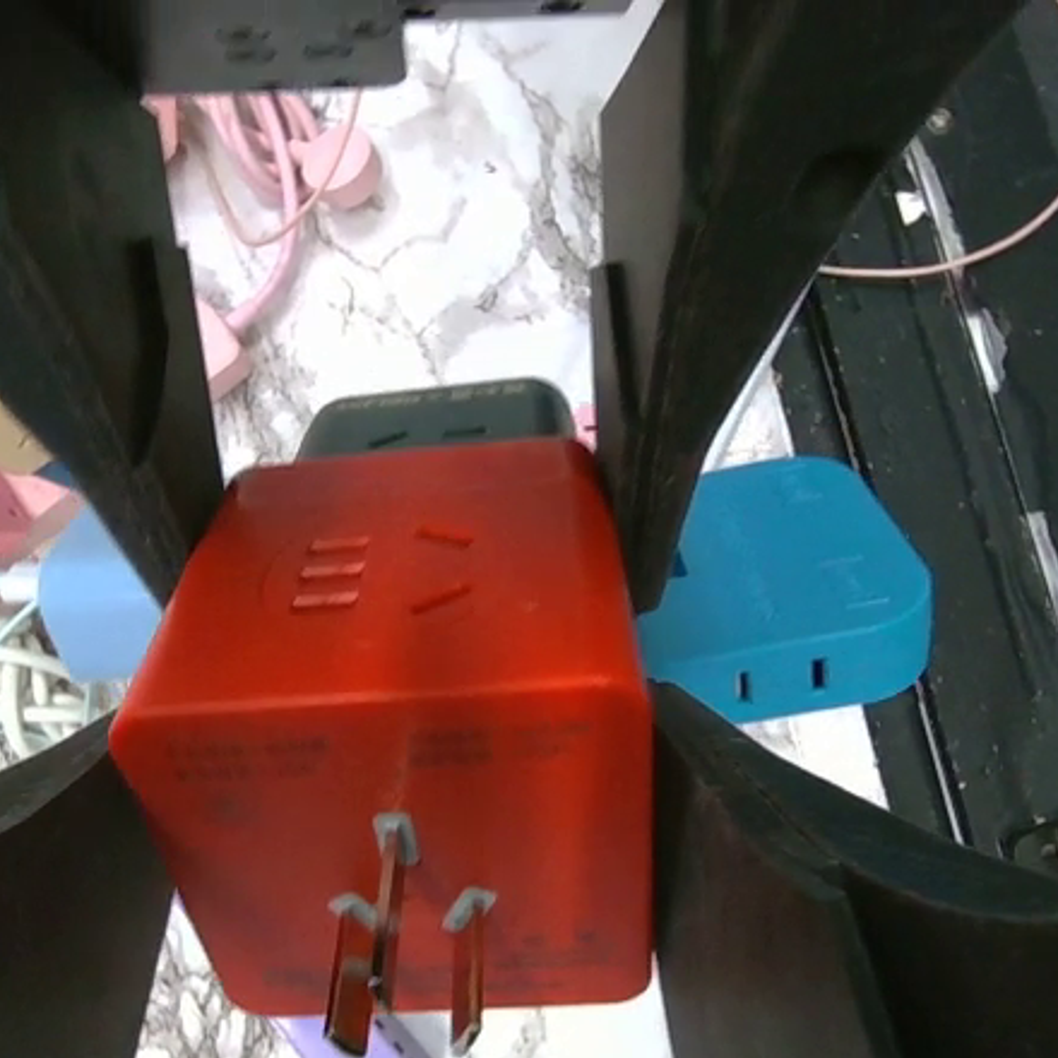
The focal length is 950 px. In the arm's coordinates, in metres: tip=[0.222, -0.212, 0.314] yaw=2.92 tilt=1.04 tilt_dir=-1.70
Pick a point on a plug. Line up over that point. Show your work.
Plug: pixel (794, 611)
Where the gripper would land: (420, 707)
Gap right in the picture ≈ 0.061 m
Gap up in the picture ≈ 0.017 m
Picture right, in the arm's axes = (cos(yaw), sin(yaw)) = (cos(2.92), sin(2.92)) = (-0.976, 0.220)
Picture up, in the arm's axes = (-sin(yaw), cos(yaw)) = (-0.220, -0.976)
Move = gap right * picture right + gap up * picture up = 0.061 * (-0.976, 0.220) + 0.017 * (-0.220, -0.976) = (-0.063, -0.003) m
Target = tip + move = (0.222, -0.212) + (-0.063, -0.003) = (0.159, -0.215) m
Length of the move = sqrt((-0.063)^2 + (-0.003)^2) = 0.063 m
Lined up before moving (within 0.02 m)? 0.063 >= 0.02, so no
